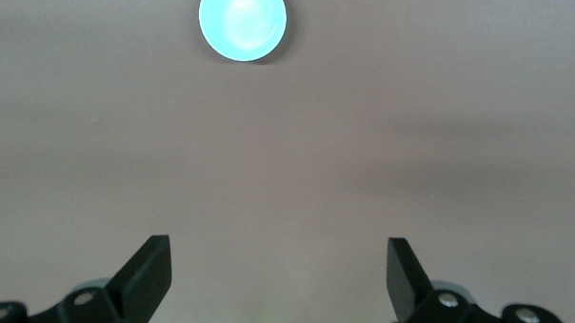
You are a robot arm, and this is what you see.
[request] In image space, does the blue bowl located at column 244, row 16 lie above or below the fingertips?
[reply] In the frame, the blue bowl located at column 244, row 16 is above the fingertips.
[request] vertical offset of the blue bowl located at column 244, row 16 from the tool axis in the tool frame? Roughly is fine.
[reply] You'd move 16 cm up.
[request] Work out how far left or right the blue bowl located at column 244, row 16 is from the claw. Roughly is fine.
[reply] About 8 cm left, I think.
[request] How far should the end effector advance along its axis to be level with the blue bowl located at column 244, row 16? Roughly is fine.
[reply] Close to 40 cm.
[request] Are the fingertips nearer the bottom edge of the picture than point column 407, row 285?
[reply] No.
